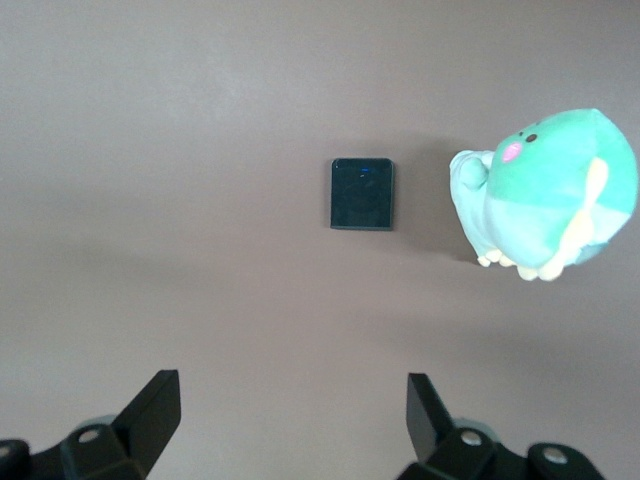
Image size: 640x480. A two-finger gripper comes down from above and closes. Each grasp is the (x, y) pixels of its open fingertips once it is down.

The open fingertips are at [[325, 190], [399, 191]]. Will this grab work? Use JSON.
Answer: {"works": true}

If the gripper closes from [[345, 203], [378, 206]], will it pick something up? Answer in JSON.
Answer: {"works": false, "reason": "too_narrow"}

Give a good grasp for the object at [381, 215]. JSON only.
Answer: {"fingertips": [[324, 194], [400, 195]]}

